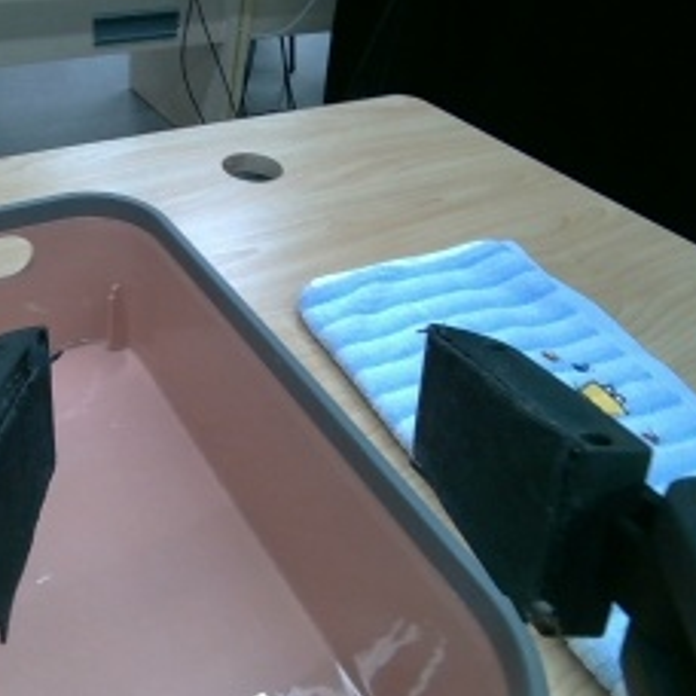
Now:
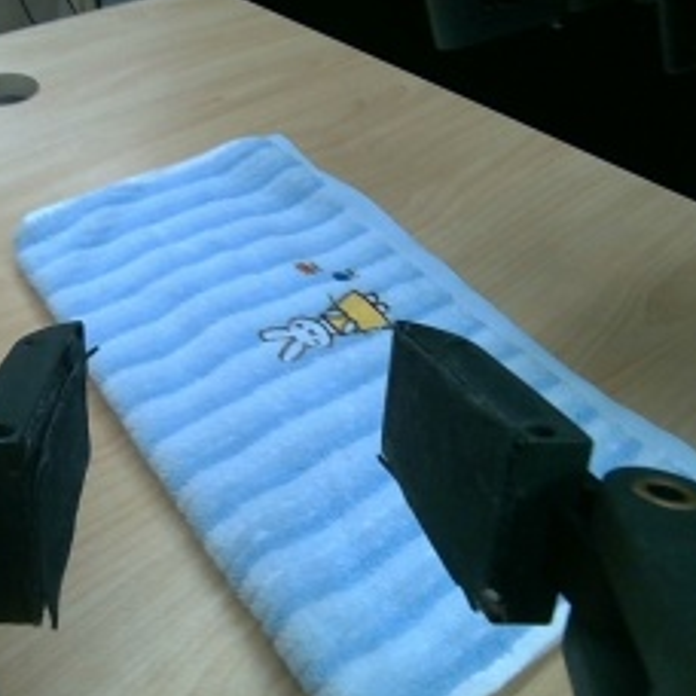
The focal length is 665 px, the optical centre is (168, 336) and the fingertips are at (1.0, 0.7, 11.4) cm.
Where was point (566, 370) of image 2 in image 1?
out of view
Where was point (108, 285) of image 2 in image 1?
[385, 346]
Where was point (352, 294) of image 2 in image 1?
[592, 384]
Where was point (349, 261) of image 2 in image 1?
[585, 355]
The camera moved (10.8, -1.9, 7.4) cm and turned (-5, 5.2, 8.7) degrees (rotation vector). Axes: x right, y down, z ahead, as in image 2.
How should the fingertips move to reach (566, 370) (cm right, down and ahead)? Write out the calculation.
In image 1: out of view, so can't triangulate
Depth: about 25.9 cm
Right of the camera = (x - centre x) * depth / focal length = (566 - 168) * 25.9 / 665 = 15.5 cm
Down from the camera = (y - centre y) * depth / focal length = (370 - 336) * 25.9 / 665 = 1.3 cm
Offset = (right, down, depth) - fingertips = (15.5, 1.3, 25.9) - (1.0, 0.7, 11.4) = (14.5, 0.6, 14.5) cm
Would the fingertips close on that exact spot? no
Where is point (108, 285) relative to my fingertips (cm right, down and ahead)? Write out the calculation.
In image 1: (385, 346)
Lens distortion: small
With the camera's turn undone = (385, 346) rotated by (5, -5.2, -8.7) degrees = (316, 261)
Parallax in x = 316 - 108 = 208 px
Pixels from centre = 316 - 168 = 148 px
Depth = (focal length * move right - pixels from centre * move ahead) / parallax = (665 * 10.8 - 148 * 7.4) / 208 = (7182 - 1095.2) / 208 = 6086.8 / 208 = 29.3 cm
Right of the camera = (x - centre x) * depth / focal length = (108 - 168) * 29.3 / 665 = -2.6 cm
Down from the camera = (y - centre y) * depth / focal length = (285 - 336) * 29.3 / 665 = -2.2 cm
Offset = (right, down, depth) - fingertips = (-2.6, -2.2, 29.3) - (1.0, 0.7, 11.4) = (-3.6, -2.9, 17.9) cm
Would the fingertips close on that exact spot? no
